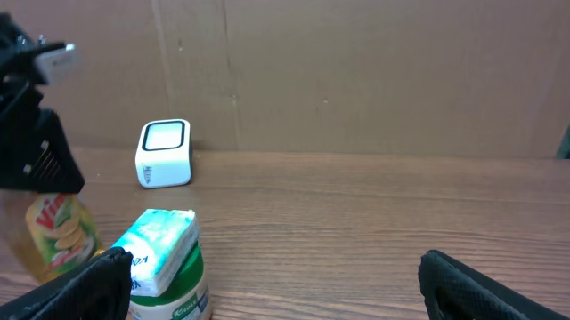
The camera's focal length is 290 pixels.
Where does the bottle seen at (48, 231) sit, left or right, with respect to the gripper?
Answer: left
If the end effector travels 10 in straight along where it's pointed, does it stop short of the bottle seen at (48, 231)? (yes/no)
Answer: No
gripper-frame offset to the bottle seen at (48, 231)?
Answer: Left 8.2 in, down 3.6 in, forward 5.1 in
